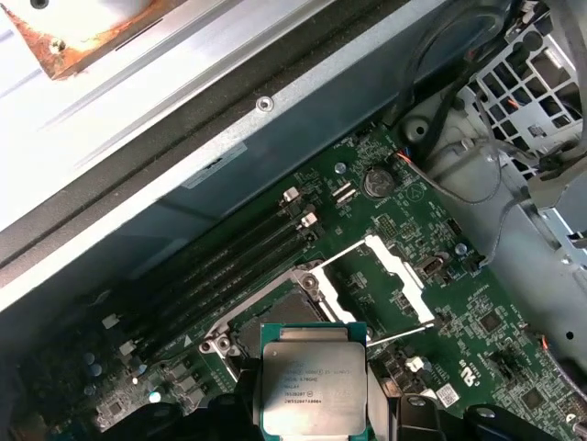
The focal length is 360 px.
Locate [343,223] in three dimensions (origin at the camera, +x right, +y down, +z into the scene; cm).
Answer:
(3.4, -0.1, 25.2)

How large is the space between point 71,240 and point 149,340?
0.539 ft

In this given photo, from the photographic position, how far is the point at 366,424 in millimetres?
143

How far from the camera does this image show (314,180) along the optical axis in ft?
0.834

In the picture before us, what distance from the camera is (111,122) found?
0.277 m

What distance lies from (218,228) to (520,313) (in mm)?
217

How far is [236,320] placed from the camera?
0.247 m

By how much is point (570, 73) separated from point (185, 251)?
246 millimetres

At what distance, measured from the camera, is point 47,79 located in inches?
10.94

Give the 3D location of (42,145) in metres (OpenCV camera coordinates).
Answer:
(-0.193, -0.061, 0.275)

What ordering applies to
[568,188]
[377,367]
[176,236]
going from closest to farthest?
[377,367]
[568,188]
[176,236]

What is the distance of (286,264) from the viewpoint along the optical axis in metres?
0.249

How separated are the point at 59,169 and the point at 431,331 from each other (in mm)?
298

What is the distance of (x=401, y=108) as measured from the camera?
220 mm

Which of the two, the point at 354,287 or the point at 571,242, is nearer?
the point at 571,242

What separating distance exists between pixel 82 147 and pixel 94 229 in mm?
211

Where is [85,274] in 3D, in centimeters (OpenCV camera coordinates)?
(-10.6, 2.5, 18.3)

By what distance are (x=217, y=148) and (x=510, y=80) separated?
20.1cm

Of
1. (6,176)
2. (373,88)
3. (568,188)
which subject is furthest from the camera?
(6,176)

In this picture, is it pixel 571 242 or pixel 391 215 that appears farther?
pixel 391 215

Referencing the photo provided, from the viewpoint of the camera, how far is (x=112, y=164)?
0.102m

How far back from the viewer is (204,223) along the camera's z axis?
229 mm

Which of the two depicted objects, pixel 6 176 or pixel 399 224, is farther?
pixel 6 176
